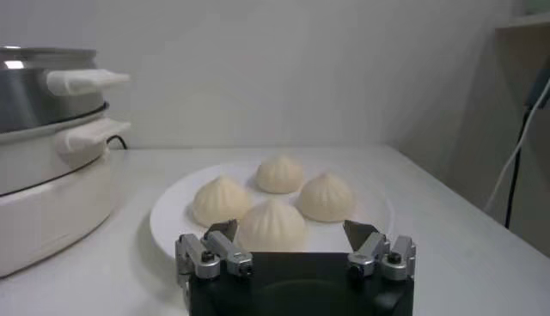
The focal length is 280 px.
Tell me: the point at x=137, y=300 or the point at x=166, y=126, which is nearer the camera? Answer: The point at x=137, y=300
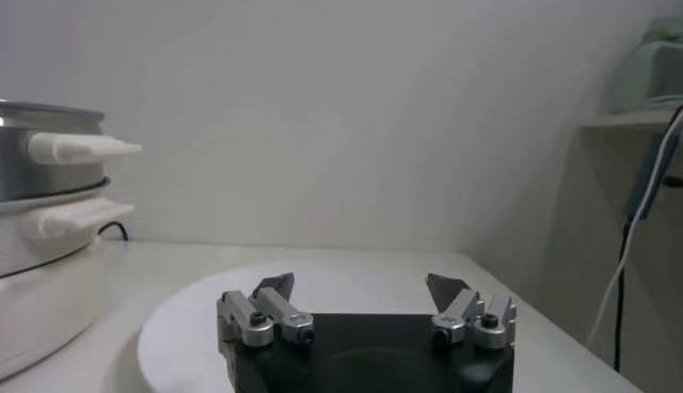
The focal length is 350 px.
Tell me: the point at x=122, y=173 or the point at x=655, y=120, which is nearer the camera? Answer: The point at x=655, y=120
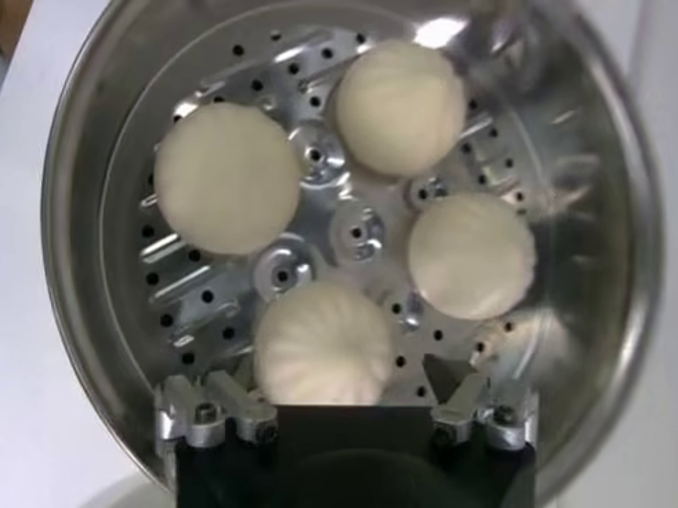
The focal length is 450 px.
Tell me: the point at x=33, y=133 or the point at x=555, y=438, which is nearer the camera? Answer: The point at x=555, y=438
